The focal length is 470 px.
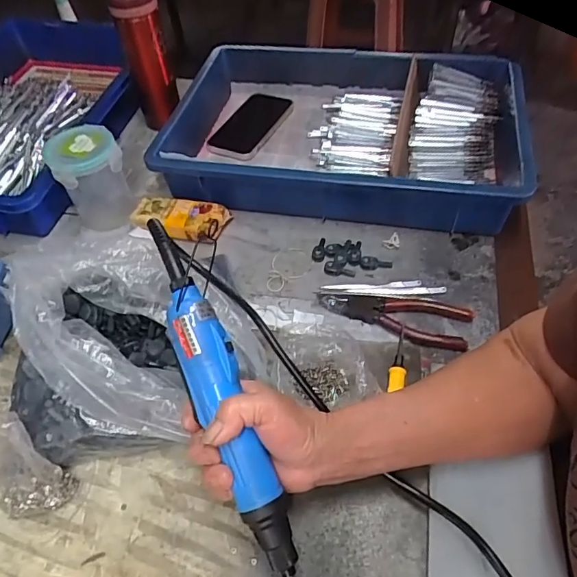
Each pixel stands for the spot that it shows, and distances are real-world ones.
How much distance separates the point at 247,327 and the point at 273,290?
104 millimetres

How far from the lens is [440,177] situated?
56.8 centimetres

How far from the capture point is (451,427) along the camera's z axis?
0.343 m

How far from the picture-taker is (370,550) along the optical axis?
352 mm

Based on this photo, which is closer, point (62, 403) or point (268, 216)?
point (62, 403)

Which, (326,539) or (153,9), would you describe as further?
(153,9)

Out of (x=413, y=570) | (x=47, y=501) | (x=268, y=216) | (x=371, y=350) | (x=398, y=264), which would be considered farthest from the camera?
(x=268, y=216)

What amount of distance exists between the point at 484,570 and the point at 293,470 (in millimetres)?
151

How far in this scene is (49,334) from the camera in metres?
0.381

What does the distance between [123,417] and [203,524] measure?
0.105 metres

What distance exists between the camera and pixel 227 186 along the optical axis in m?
0.542

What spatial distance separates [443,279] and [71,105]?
20.73 inches

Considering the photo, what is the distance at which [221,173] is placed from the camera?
0.524 metres

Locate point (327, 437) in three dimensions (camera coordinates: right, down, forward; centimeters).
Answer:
(2.7, 10.4, 33.2)

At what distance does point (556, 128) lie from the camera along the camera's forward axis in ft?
4.345

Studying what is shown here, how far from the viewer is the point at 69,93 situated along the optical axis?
625mm

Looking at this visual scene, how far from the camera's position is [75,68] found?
2.699 feet

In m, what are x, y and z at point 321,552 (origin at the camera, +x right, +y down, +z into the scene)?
(0.024, 0.197, 0.353)

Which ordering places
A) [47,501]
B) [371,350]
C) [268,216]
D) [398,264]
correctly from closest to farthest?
[47,501] < [371,350] < [398,264] < [268,216]

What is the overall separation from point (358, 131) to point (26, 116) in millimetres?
425

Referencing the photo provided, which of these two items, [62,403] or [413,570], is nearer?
[413,570]

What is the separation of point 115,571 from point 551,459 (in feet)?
1.125

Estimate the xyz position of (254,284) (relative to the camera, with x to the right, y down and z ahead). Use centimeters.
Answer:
(-3.7, -0.5, 51.7)
